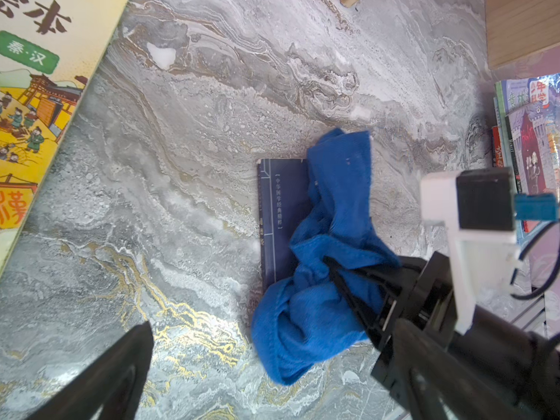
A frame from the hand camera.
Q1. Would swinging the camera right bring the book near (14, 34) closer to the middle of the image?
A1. No.

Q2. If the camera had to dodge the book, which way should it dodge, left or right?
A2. Right.

